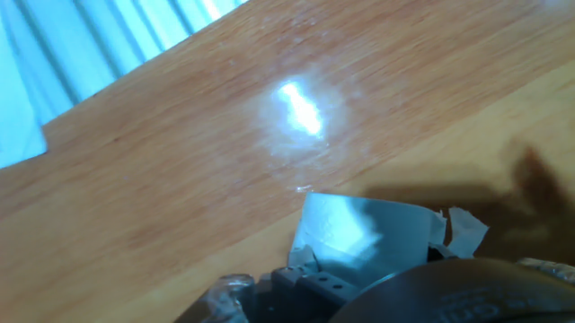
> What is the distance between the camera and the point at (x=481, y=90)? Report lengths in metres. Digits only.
0.311
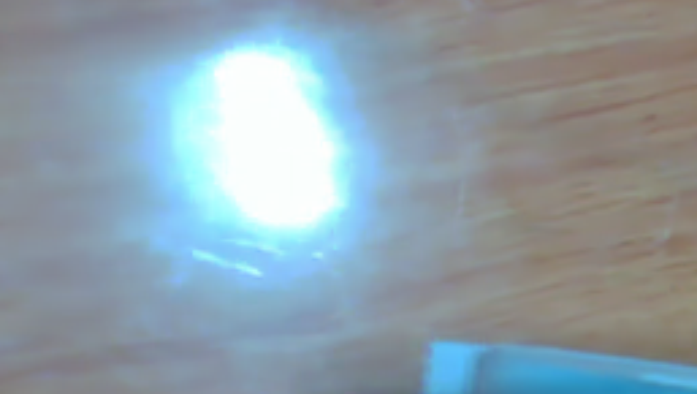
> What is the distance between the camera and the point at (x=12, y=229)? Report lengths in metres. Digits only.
0.268
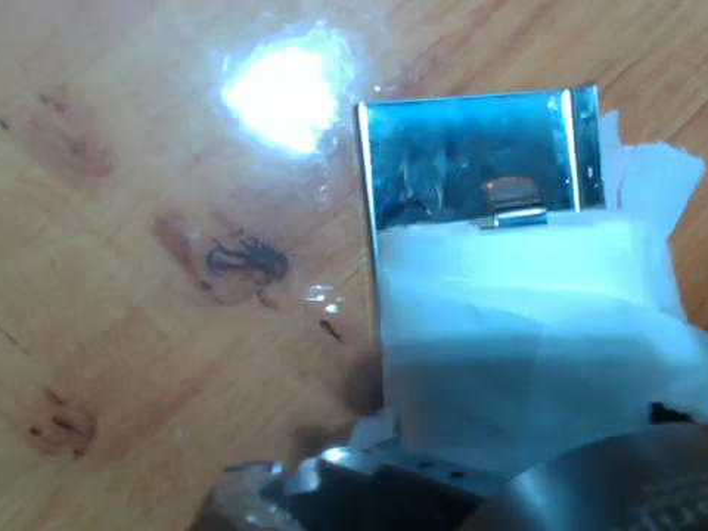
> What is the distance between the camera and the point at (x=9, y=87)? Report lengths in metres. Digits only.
0.284
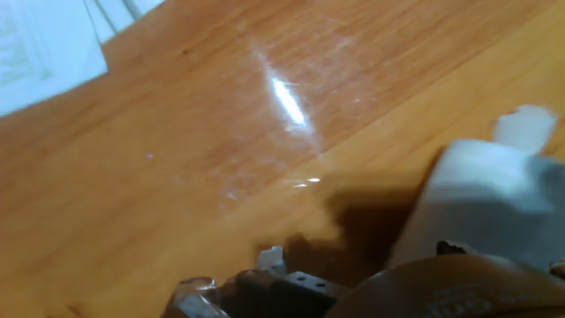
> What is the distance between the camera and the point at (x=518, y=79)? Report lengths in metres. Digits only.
0.289
